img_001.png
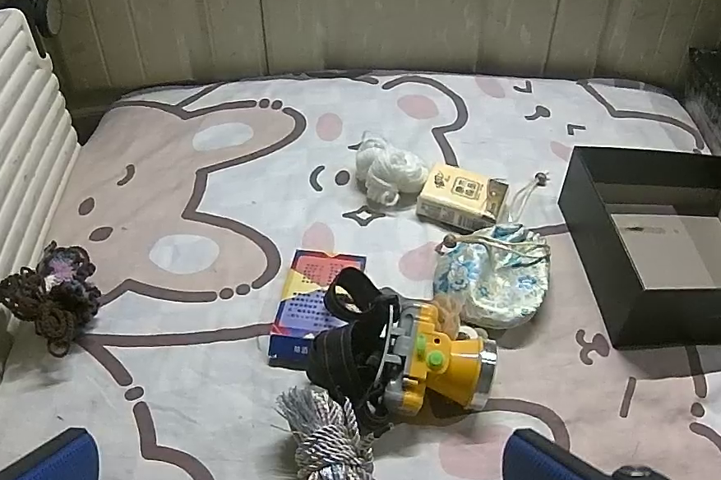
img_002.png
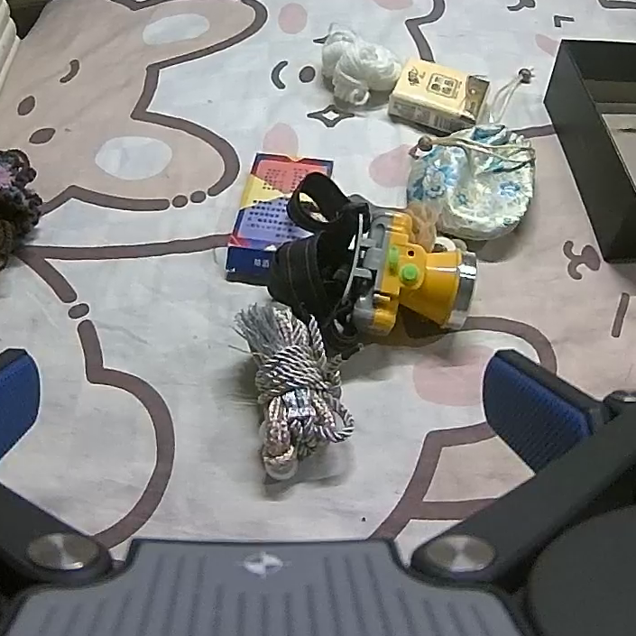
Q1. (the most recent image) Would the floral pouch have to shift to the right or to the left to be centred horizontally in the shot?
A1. Left.

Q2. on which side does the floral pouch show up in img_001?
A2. Right.

